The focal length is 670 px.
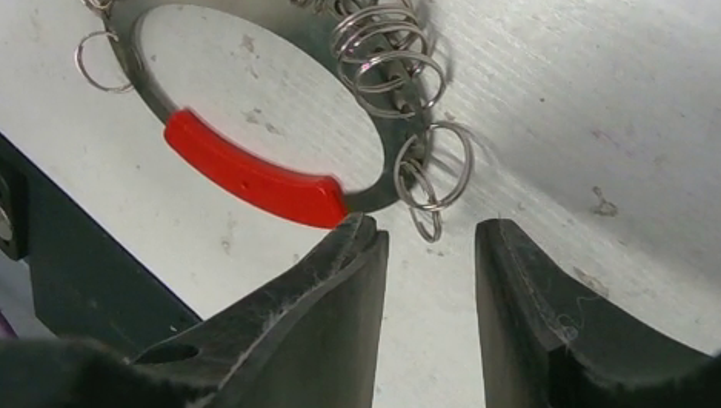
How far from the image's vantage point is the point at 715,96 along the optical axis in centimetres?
12.5

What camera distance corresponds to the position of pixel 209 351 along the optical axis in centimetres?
7.5

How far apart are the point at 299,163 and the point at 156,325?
0.167 meters

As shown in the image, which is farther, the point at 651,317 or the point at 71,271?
the point at 71,271

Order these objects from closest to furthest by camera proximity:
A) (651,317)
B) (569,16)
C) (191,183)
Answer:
(569,16), (651,317), (191,183)

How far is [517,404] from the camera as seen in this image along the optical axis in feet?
0.248

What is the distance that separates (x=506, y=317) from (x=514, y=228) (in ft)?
0.129

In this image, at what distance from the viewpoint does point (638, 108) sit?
136 mm

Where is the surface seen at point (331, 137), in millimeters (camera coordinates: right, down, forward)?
(-8, -20, 203)

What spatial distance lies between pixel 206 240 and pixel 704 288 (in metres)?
0.191

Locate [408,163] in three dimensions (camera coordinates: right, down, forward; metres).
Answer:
(0.014, -0.011, 0.185)

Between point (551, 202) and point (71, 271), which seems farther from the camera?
point (71, 271)

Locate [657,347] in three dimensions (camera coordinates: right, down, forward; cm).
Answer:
(3.4, 1.6, 7.4)

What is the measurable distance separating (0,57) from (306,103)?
189 millimetres

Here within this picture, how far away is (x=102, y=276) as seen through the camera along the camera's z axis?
35.7cm

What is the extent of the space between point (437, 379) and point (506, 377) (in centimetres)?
14.5

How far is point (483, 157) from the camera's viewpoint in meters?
0.170

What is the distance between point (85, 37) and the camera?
10.31 inches

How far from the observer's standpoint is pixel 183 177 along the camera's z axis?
267mm

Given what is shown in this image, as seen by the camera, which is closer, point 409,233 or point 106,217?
point 409,233

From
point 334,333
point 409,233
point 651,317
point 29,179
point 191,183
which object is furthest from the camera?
point 29,179

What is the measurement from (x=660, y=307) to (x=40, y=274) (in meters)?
0.357

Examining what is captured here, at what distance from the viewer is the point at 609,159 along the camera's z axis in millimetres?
147
